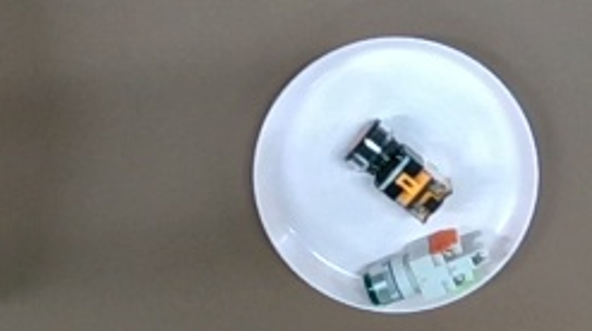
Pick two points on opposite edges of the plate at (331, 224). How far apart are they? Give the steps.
Physical size ≈ 18.4 cm
Edges: (255, 175), (538, 175)
Size in pixels = 538 - 255 = 283 px
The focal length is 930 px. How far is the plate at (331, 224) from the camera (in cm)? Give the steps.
Distance = focal length · physical size / size in pixels = 930 · 18.4 / 283 = 60.5 cm
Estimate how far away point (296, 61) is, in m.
0.603
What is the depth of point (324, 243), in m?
0.621
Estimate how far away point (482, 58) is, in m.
0.604
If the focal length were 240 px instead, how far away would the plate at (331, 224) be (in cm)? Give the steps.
Distance = focal length · physical size / size in pixels = 240 · 18.4 / 283 = 15.6 cm
